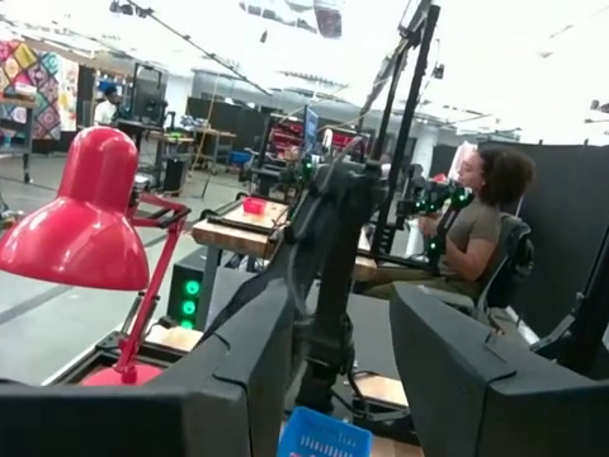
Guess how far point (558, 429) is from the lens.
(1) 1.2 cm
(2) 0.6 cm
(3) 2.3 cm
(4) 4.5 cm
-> (4)
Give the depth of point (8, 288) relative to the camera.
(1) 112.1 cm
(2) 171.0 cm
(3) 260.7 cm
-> (3)
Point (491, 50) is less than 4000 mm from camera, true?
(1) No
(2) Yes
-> (1)
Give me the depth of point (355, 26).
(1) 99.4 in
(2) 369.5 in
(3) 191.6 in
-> (3)
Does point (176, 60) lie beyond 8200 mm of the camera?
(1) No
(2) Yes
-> (1)
